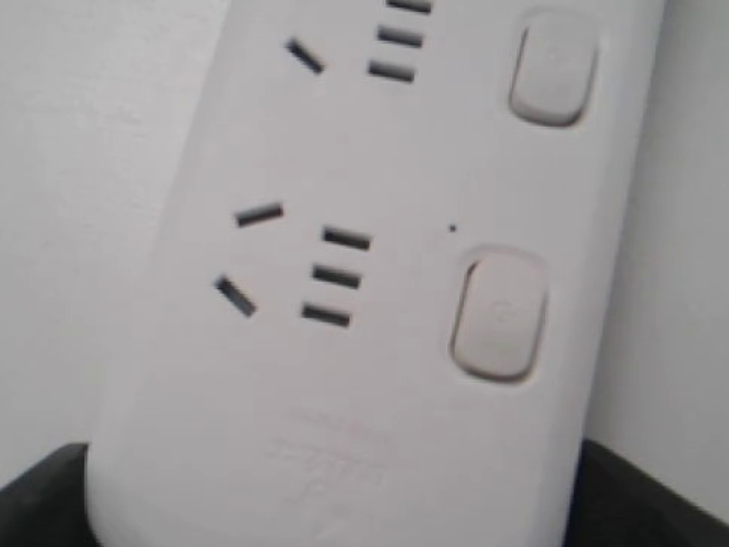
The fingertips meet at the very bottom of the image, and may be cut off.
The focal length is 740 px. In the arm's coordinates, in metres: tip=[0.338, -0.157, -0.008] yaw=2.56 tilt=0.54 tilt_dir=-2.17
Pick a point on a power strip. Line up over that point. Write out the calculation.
Power strip: at (371, 378)
Going straight down, the gripper lands at: (332, 525)
Offset right in the image ≈ 0.005 m
Offset up in the image ≈ 0.022 m
Image right, in the arm's axes = (cos(yaw), sin(yaw)) = (cos(2.56), sin(2.56)) = (-0.836, 0.549)
Image up, in the arm's axes = (-sin(yaw), cos(yaw)) = (-0.549, -0.836)
Move = offset right · image right + offset up · image up = 0.005 · (-0.836, 0.549) + 0.022 · (-0.549, -0.836) = (-0.016, -0.016) m
Target = tip + move = (0.338, -0.157) + (-0.016, -0.016) = (0.322, -0.173) m
Length of the move = √((-0.016)² + (-0.016)²) = 0.023 m
Lined up already (within 0.02 m)? 0.023 ≥ 0.02, so no
